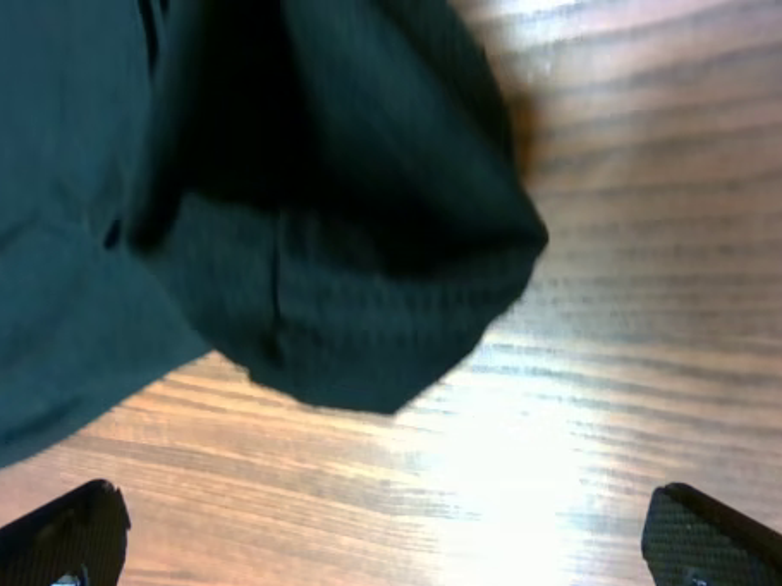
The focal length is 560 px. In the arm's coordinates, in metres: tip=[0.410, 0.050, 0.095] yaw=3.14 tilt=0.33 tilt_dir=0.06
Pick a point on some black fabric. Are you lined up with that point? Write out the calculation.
Black fabric: at (265, 117)
Spot straight below the gripper: (481, 304)
Offset right in the picture ~ -0.075 m
Offset up in the picture ~ 0.050 m
Picture right, in the arm's axes = (cos(yaw), sin(yaw)) = (cos(3.14), sin(3.14)) = (-1.000, 0.002)
Picture up, in the arm's axes = (-sin(yaw), cos(yaw)) = (-0.002, -1.000)
Move = offset right * picture right + offset up * picture up = -0.075 * (-1.000, 0.002) + 0.050 * (-0.002, -1.000) = (0.075, -0.050) m
New position = tip + move = (0.410, 0.050) + (0.075, -0.050) = (0.485, 0.000) m
Distance to move = sqrt(0.075**2 + (-0.050)**2) = 0.090 m
Lined up (within 0.02 m)? 0.090 >= 0.02, so no
